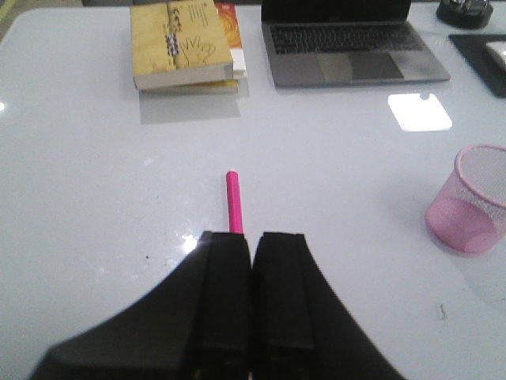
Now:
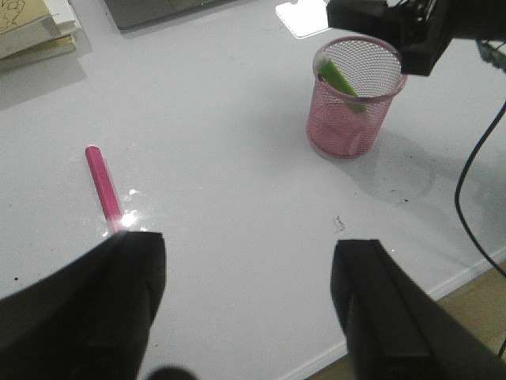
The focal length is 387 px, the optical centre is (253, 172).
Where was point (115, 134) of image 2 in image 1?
[251, 167]
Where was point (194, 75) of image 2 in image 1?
[330, 138]
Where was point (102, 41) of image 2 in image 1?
[259, 91]
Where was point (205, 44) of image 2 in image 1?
[345, 115]
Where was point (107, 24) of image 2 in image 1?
[267, 79]
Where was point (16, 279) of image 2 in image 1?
[147, 257]
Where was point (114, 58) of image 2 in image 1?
[265, 106]
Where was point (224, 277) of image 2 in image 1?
hidden
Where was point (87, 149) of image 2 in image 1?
[229, 172]
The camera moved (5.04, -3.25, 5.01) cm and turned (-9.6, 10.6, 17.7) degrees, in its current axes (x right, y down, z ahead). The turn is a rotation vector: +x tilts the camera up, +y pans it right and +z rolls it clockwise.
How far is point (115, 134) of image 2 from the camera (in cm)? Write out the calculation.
In image 1: (251, 167)
Lens distortion: small
Corrected for the turn = (251, 167) rotated by (9.6, -10.6, -17.7) degrees = (167, 114)
Parallax in x = 167 - 115 = 52 px
Pixels from centre = 167 - 253 = -86 px
Depth = (focal length * move right - pixels from centre * move ahead) / parallax = (387 * 5.04 - (-86) * 5.01) / 52 = (1950.48 - (-430.86)) / 52 = 2381.34 / 52 = 45.8 cm
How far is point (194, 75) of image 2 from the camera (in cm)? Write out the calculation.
In image 1: (330, 138)
Lens distortion: small
Corrected for the turn = (330, 138) rotated by (9.6, -10.6, -17.7) degrees = (235, 62)
Parallax in x = 235 - 194 = 41 px
Pixels from centre = 235 - 253 = -18 px
Depth = (focal length * move right - pixels from centre * move ahead) / parallax = (387 * 5.04 - (-18) * 5.01) / 41 = (1950.48 - (-90.18)) / 41 = 2040.66 / 41 = 49.8 cm
